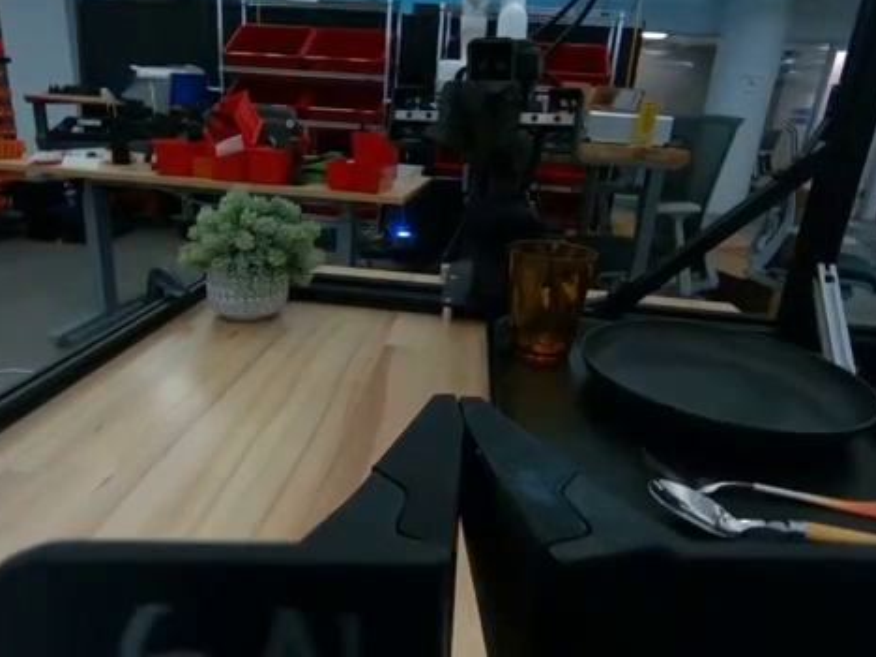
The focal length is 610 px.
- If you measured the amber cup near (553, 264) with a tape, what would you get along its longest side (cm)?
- about 13.1 cm
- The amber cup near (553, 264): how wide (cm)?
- about 7.4 cm
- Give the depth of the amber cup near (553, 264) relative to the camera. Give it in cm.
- about 60.8 cm
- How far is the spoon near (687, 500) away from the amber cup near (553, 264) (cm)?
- about 26.8 cm
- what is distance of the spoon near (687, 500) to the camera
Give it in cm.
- about 41.7 cm
